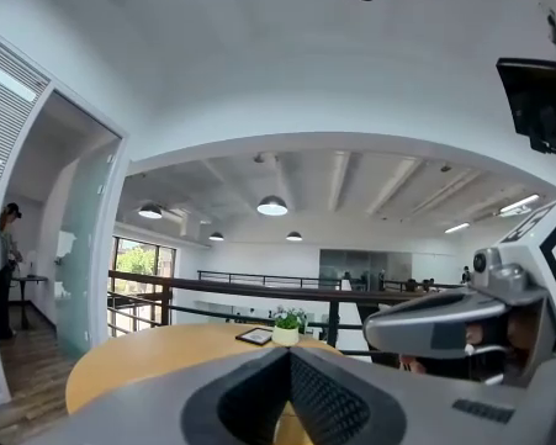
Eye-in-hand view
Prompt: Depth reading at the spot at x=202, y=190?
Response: about 4.61 metres

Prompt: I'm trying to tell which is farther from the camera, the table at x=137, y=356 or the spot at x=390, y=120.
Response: the spot at x=390, y=120

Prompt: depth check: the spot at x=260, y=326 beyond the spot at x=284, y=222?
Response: no

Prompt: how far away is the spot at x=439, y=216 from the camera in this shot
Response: about 4.79 metres

